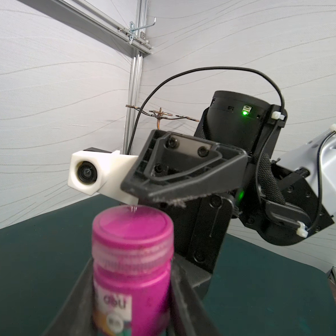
Find the real distance, not the image one, between the pink paint jar near (x=131, y=294) and the lid near (x=132, y=226). Report lengths in cm. Leave out the unit.

2.2

Find the real distance, not the image one, between pixel (x=264, y=324) and pixel (x=267, y=205). Report lengths in cm. Leave out the unit.

31.7

Find the real distance, not the image one, between pixel (x=74, y=23) and pixel (x=218, y=320). Report lengths in cm. Leave out the unit.

74.8

Find the real distance, not the image one, between pixel (x=58, y=20) and pixel (x=70, y=203). Report lengths in cm. Leave out the unit.

52.3

